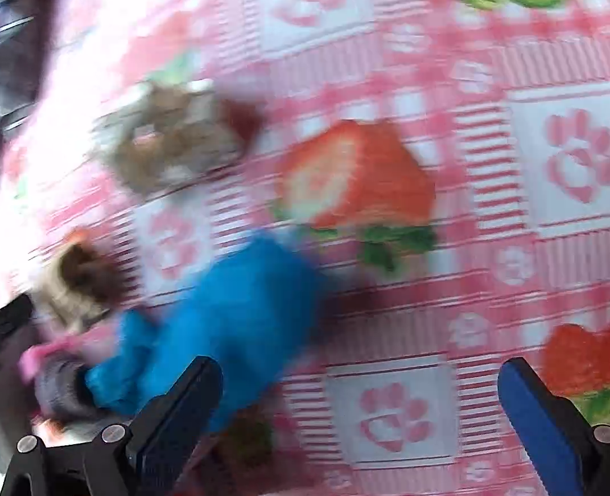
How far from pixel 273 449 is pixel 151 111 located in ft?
0.729

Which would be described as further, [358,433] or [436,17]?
[358,433]

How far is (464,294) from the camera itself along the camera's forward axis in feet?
0.528

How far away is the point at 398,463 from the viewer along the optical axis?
0.596 ft

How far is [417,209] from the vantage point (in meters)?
0.166

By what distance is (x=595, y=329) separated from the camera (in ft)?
0.440

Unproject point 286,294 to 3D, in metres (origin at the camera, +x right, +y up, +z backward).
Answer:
(-0.009, -0.021, -0.162)

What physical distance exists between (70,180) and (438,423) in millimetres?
344

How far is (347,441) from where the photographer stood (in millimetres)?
192

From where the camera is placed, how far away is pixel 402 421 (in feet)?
0.586

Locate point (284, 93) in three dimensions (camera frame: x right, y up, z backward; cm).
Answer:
(-1.4, 8.7, -18.6)

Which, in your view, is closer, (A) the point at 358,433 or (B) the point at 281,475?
(A) the point at 358,433

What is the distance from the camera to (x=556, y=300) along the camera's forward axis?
143 mm

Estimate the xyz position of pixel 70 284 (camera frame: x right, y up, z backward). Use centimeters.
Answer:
(-16.8, -2.3, -20.8)

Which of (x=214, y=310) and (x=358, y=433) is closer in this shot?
(x=214, y=310)

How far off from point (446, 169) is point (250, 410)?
0.190 m

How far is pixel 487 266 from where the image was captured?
156mm

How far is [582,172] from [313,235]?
5.75 inches

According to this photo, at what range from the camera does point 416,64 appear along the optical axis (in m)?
0.158

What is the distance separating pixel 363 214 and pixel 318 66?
0.088 metres

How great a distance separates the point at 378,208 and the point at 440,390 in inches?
4.10
